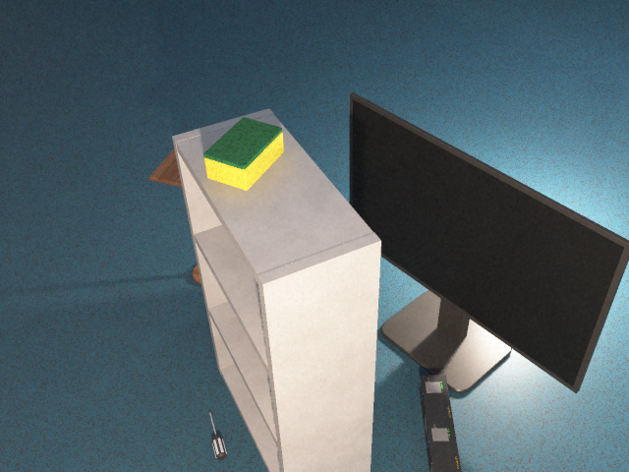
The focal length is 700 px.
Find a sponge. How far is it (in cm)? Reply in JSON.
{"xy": [244, 153], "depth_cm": 89.4}
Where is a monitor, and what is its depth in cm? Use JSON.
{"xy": [480, 256], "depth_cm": 119.1}
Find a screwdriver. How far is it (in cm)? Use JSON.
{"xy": [218, 443], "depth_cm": 122.2}
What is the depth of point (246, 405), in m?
1.281
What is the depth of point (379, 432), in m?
1.251
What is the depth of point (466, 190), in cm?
113.9
